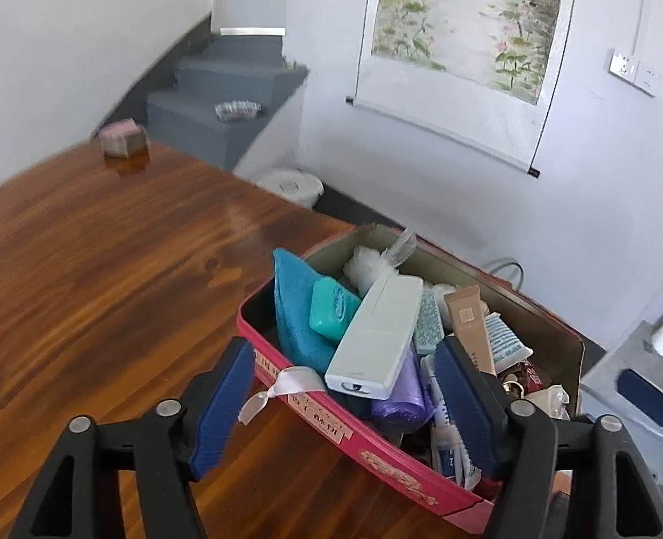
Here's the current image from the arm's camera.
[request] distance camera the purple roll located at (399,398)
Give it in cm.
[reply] 17.1 cm.
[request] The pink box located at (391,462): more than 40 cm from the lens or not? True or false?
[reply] False.
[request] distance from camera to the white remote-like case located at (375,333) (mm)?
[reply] 197 mm.
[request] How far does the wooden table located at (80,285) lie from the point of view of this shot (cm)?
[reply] 28.8 cm.
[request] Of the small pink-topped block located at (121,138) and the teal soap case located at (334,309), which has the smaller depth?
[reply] The teal soap case.
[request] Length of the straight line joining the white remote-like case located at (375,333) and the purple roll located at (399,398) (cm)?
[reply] 4.3 cm.
